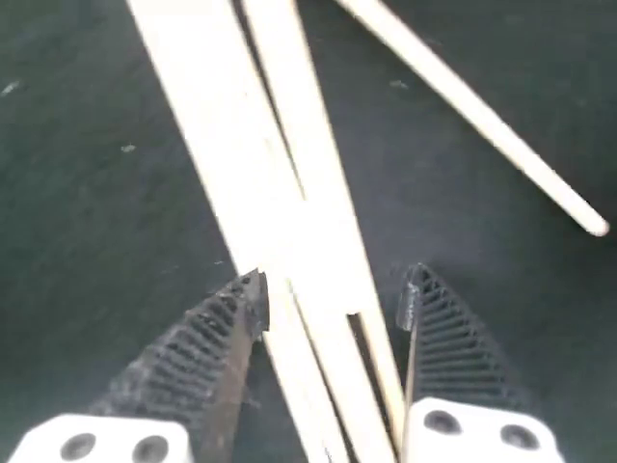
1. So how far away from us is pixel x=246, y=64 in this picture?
13.0 cm
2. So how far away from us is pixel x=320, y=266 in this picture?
13.7 cm
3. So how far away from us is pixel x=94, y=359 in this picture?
13.7 cm
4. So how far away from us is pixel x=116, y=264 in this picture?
13.5 cm
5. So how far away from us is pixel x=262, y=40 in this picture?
12.9 cm
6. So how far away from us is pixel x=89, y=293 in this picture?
13.6 cm
